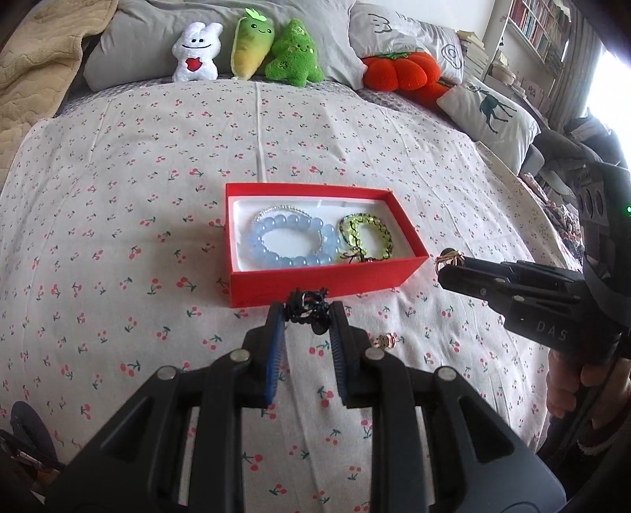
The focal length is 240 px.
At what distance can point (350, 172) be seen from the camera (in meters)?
0.329

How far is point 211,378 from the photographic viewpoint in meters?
0.061

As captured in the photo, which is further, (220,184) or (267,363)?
(220,184)

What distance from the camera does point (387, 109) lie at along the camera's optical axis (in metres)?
0.514

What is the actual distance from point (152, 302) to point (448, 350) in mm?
288

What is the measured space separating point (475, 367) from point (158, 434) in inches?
11.09

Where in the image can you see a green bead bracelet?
[365, 237]

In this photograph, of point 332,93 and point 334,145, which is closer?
point 334,145

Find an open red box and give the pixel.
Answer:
(327, 282)

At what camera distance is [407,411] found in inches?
1.90

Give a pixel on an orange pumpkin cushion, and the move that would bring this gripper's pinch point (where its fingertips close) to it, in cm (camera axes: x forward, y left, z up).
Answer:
(402,73), offset (49.5, -33.7, 63.9)

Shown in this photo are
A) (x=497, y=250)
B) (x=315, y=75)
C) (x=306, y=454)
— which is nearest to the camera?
(x=306, y=454)

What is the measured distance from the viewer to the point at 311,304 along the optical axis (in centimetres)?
11.9

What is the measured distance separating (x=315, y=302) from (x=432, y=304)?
183 mm

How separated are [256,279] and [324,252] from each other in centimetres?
6.6

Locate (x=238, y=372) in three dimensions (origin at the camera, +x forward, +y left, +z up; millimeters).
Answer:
(66, 20, -38)

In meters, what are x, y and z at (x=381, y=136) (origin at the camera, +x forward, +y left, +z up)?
(0.430, -0.153, 0.224)

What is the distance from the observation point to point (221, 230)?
23.5 cm

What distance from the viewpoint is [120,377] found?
128mm

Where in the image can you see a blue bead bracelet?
(292, 247)

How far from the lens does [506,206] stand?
43.5 cm
